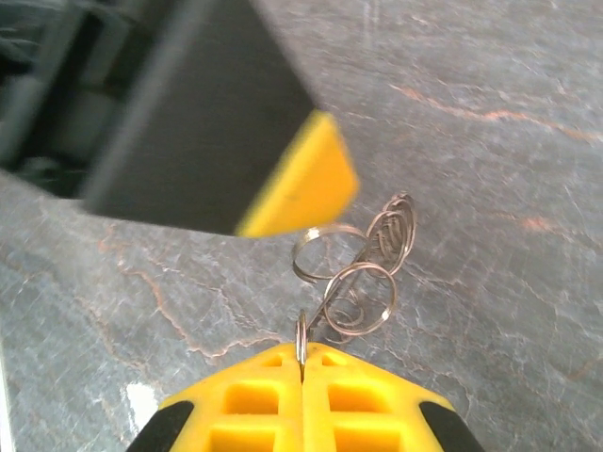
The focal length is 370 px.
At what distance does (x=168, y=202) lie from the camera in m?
0.08

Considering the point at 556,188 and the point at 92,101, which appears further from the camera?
the point at 556,188

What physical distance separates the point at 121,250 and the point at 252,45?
26.7cm

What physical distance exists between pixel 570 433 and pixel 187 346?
0.728 ft

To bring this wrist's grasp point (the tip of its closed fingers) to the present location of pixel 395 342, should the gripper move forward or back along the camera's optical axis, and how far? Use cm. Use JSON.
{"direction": "forward", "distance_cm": 13.2}

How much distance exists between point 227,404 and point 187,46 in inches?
2.65

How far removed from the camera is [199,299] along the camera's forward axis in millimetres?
259

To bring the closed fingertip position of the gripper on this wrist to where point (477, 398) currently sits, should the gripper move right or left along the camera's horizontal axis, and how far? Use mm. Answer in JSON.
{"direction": "right", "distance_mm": 95}

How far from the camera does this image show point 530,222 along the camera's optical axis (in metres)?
0.26

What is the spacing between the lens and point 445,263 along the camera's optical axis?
24.9cm

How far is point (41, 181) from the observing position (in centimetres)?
7.9

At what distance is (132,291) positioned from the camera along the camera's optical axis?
10.65 inches

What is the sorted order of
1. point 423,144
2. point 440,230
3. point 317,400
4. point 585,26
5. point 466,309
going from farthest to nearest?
point 585,26 → point 423,144 → point 440,230 → point 466,309 → point 317,400

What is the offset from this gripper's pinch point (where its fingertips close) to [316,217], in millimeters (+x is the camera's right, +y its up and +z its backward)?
(3, 37, -7)

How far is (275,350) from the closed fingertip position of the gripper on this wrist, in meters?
0.01

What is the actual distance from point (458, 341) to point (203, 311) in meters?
0.17

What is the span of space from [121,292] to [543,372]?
28.0 cm

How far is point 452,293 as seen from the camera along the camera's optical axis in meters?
0.24

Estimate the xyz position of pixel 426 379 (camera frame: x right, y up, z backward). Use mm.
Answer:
(70, -91, -211)

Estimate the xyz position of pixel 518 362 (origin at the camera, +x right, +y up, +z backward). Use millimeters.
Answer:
(122, -80, -209)

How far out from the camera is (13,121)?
0.07 meters

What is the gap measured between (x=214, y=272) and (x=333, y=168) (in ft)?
0.65

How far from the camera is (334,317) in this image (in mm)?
237

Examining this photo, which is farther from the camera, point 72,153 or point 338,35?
point 338,35

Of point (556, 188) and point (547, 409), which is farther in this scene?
point (556, 188)

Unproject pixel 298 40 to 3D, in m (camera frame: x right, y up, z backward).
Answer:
(-0.008, 0.211, -0.424)

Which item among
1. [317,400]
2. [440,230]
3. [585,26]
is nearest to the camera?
[317,400]
